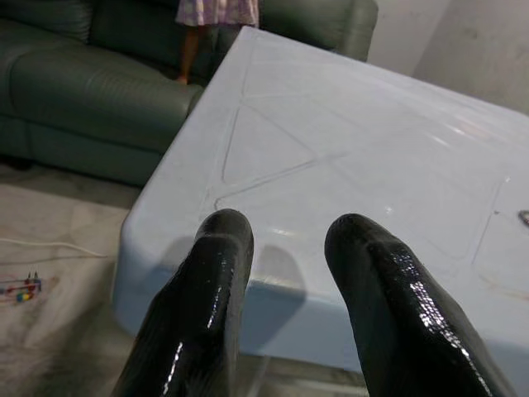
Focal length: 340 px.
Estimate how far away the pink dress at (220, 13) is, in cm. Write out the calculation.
True size ≈ 27.6 cm
Edge pixels: (178, 13), (258, 13)
Size in the image = 258 - 178 = 80 px
Distance = focal length · true size / size in the image = 340 · 27.6 / 80 = 117.3 cm
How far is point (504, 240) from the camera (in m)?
0.240
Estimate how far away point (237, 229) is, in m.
0.088
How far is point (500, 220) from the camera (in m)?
0.268
